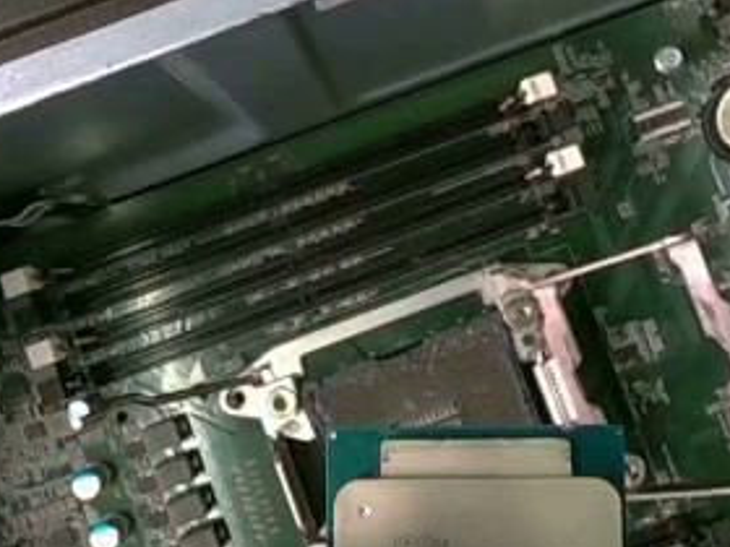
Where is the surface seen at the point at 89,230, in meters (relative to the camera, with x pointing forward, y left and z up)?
(0.292, 0.076, 0.012)

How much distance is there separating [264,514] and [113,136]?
0.12 meters

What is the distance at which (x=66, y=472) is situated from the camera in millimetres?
295

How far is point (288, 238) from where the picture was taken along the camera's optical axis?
0.946ft

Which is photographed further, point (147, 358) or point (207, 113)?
point (147, 358)

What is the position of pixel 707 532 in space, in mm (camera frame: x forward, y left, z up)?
(277, -92, -69)

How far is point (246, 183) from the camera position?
29.0 centimetres

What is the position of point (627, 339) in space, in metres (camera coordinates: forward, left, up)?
(0.284, -0.073, -0.018)

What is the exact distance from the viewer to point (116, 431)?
29.4 cm

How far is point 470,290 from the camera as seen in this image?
0.936 feet

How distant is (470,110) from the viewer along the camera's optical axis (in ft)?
0.93

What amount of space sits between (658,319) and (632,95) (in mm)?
63

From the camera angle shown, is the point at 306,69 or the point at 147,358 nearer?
the point at 306,69

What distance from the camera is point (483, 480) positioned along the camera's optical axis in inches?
5.91

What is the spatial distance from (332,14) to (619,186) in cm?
13.7

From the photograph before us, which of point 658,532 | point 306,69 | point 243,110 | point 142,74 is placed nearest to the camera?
point 142,74

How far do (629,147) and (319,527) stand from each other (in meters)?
0.14

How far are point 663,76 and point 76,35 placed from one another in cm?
18.9

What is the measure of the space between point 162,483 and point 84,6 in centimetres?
17.2

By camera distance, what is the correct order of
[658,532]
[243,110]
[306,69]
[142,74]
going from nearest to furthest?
[142,74], [306,69], [243,110], [658,532]

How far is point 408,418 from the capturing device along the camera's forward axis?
0.28m

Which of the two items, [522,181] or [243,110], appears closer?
[243,110]

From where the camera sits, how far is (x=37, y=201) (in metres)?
0.27
